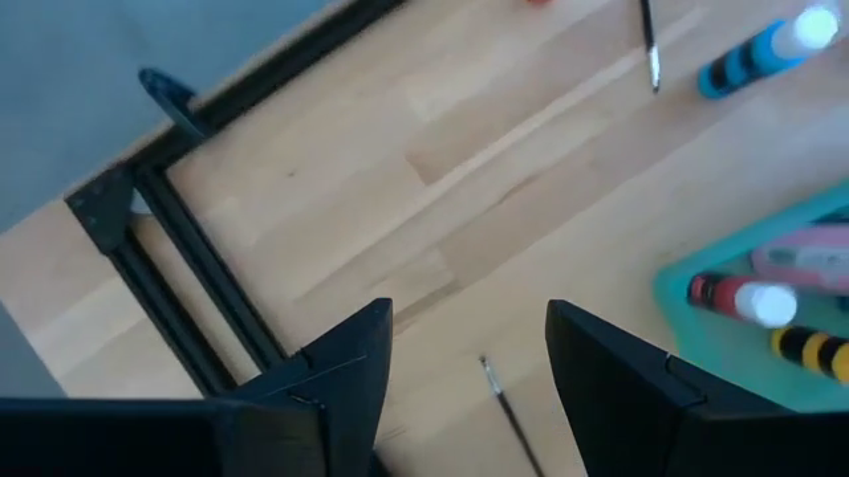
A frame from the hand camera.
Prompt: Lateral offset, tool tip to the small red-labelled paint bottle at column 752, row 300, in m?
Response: Approximately 0.206 m to the right.

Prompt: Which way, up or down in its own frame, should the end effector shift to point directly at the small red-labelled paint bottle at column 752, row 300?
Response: Move the gripper down.

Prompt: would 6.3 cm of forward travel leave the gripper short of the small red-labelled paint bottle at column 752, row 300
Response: yes

